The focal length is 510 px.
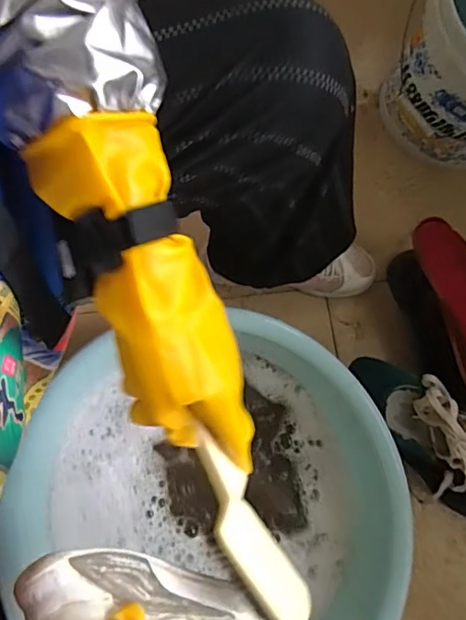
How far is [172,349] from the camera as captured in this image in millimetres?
301

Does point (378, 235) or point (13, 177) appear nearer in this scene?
point (13, 177)

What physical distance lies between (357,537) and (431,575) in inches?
6.37

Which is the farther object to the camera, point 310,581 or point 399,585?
point 310,581

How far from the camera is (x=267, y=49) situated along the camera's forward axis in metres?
0.314

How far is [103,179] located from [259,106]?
128 millimetres

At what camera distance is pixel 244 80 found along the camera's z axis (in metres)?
0.324

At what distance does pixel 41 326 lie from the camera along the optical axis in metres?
0.431

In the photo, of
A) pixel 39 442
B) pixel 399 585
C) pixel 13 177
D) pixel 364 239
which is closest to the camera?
pixel 13 177

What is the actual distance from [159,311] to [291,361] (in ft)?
1.334

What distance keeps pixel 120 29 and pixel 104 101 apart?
0.041 metres

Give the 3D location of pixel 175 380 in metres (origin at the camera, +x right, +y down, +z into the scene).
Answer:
(-0.036, 0.038, 0.307)

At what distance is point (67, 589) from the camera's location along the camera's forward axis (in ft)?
1.253

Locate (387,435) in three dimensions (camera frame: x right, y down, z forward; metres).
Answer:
(0.166, 0.131, 0.618)

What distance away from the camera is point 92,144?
0.252 metres

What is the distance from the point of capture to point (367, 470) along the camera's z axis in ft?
2.237

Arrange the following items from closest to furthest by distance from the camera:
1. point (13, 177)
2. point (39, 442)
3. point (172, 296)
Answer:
point (172, 296) → point (13, 177) → point (39, 442)

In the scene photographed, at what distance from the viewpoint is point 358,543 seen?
673 millimetres

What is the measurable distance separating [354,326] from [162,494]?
36.3cm

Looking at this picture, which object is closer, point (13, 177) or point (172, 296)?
point (172, 296)

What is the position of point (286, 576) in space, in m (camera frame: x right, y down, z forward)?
(0.035, 0.189, 0.415)

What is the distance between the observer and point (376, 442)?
620 millimetres
